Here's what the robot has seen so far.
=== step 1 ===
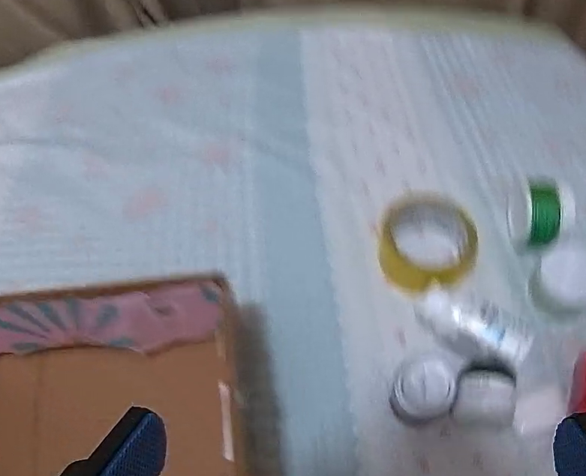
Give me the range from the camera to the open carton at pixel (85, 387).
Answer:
39.9 cm.
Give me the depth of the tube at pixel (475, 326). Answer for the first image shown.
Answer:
37.3 cm.
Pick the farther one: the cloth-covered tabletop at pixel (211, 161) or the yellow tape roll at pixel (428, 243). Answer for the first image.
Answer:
The cloth-covered tabletop.
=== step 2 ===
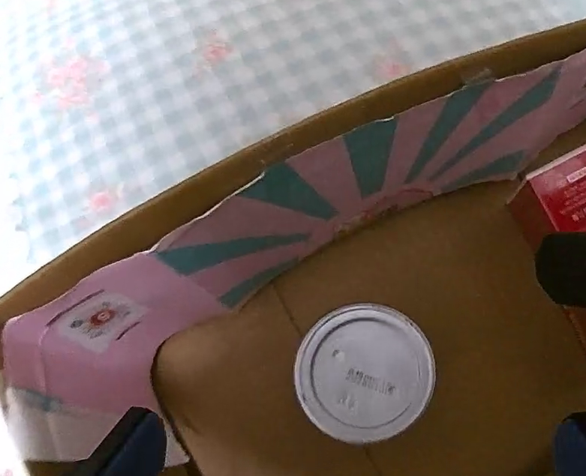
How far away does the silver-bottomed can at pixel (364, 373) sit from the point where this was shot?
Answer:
14.8 cm.
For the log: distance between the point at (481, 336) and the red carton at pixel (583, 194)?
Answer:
7.6 cm.
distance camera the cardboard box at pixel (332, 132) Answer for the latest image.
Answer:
14.7 cm.
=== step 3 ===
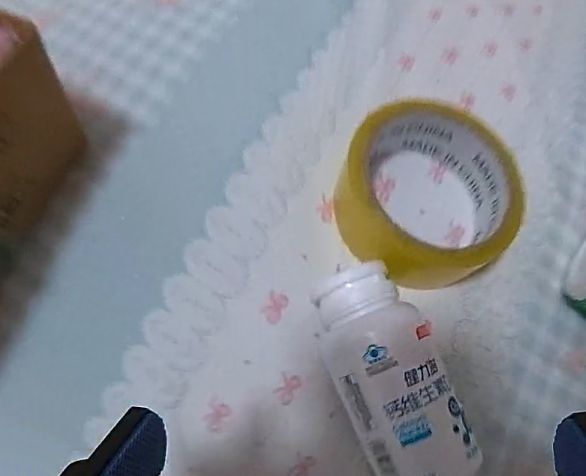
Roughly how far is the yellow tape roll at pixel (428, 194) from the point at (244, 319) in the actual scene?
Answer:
11.9 cm.
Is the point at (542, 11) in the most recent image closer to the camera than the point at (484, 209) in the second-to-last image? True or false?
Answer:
False.
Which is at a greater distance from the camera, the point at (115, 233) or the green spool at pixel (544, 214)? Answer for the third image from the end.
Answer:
The point at (115, 233).
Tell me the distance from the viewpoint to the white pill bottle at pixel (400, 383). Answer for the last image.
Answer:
16.4 cm.
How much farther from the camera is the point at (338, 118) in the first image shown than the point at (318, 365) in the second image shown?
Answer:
44.8 cm.
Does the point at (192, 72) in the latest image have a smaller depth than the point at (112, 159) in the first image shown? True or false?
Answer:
True.
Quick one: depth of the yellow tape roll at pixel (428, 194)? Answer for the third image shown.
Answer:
24.4 cm.
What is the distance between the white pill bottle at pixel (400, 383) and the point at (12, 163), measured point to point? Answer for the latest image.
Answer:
21.0 cm.
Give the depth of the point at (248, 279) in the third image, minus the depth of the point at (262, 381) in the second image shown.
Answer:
3.2 cm.
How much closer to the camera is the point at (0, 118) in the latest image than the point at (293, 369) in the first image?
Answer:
22.5 cm.
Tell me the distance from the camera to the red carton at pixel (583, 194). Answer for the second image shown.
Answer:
16.5 cm.
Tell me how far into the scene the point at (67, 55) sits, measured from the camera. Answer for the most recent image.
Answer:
26.2 cm.
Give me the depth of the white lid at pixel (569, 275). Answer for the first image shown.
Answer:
39.7 cm.
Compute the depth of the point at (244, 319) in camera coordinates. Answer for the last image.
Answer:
21.2 cm.
